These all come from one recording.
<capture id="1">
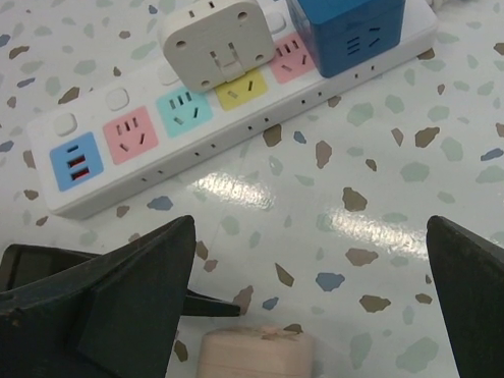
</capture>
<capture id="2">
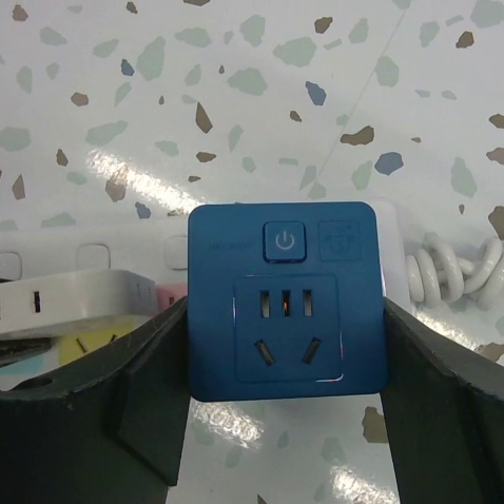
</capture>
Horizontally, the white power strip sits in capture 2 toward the left.
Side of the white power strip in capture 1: left.
